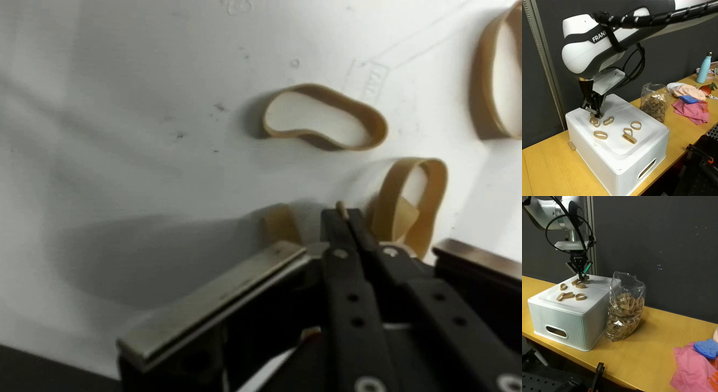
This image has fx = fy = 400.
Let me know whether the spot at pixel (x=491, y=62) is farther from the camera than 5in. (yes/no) yes
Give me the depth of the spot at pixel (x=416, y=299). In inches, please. around 3.7in
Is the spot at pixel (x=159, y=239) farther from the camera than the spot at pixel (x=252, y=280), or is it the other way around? the spot at pixel (x=159, y=239)
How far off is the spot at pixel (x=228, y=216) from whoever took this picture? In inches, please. around 7.4in
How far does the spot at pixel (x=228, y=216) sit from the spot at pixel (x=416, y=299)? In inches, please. around 4.3in
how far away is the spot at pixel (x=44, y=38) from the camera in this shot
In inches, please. around 6.8in
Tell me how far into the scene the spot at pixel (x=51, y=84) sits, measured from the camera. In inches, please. around 7.0in
